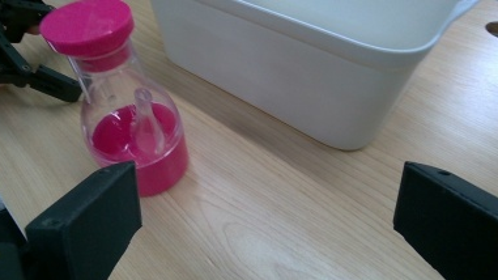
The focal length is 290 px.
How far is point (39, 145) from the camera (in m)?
0.241
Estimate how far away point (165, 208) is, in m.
0.203
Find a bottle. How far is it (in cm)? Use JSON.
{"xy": [132, 131], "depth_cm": 16.7}
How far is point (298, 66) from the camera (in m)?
0.197
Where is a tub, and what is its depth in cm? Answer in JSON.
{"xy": [318, 59], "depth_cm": 18.3}
